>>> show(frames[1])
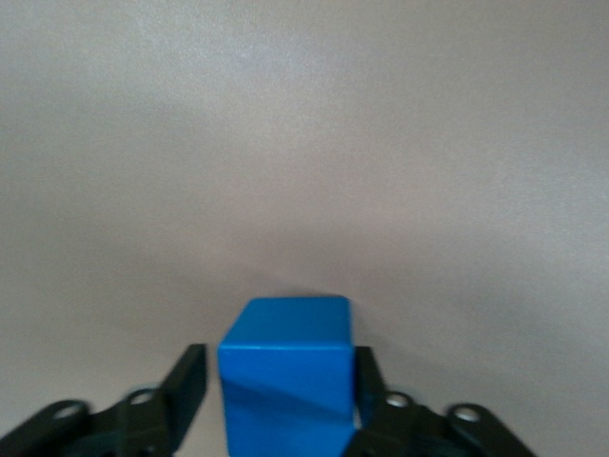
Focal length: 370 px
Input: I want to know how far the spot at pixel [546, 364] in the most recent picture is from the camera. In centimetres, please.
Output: roughly 17.2 cm
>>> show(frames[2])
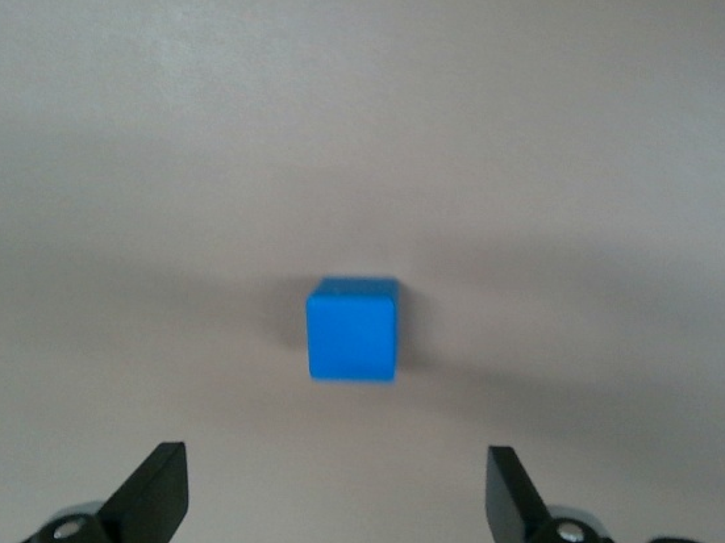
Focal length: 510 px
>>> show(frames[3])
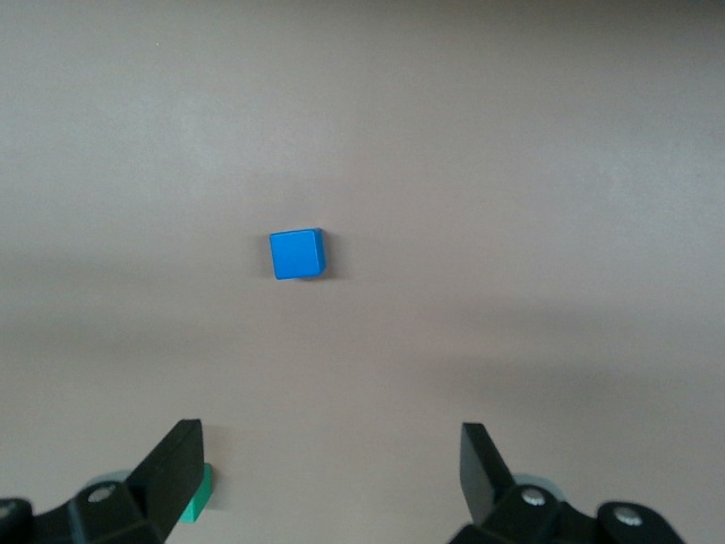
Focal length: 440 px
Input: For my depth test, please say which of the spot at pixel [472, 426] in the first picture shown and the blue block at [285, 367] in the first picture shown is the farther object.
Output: the blue block at [285, 367] in the first picture shown
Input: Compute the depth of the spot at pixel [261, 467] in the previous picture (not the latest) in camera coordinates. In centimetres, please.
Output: roughly 37.0 cm
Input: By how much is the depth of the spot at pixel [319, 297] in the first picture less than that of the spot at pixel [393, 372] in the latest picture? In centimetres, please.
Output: 35.8 cm
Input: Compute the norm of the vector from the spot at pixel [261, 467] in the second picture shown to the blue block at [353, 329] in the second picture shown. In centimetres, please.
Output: roughly 16.0 cm
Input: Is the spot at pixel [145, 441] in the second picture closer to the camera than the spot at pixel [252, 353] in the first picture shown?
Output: no
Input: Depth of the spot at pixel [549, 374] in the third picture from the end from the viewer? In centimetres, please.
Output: roughly 17.3 cm
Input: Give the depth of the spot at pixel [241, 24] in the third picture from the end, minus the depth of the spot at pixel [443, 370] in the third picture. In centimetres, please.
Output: -37.3 cm
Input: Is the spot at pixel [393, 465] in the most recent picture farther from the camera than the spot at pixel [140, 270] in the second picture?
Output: yes
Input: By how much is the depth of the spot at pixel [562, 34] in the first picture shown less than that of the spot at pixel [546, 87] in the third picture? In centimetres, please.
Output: 32.7 cm
